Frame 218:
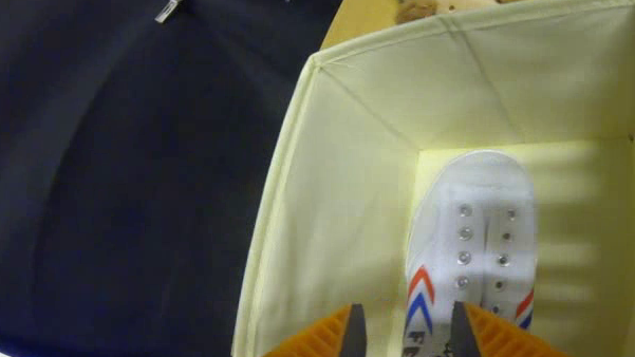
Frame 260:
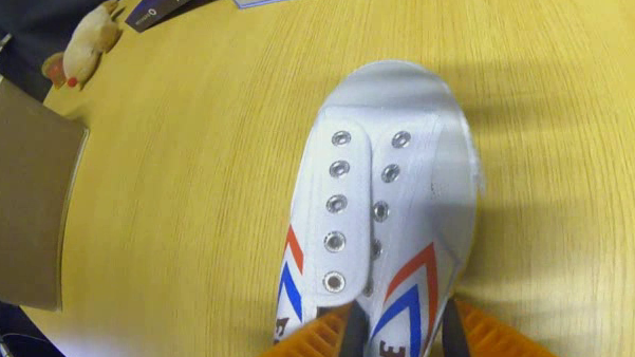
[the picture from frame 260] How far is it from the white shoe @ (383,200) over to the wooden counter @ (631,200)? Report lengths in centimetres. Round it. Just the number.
13
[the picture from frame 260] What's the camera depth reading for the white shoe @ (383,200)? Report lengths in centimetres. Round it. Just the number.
14
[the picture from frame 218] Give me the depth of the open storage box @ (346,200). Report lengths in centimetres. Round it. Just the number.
24
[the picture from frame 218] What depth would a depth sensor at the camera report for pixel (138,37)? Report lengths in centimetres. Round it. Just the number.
71
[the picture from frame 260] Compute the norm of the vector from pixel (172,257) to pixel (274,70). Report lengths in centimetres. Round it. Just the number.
19
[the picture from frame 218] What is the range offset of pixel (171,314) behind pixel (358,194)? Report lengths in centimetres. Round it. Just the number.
48
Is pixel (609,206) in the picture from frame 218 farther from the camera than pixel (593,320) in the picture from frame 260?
yes
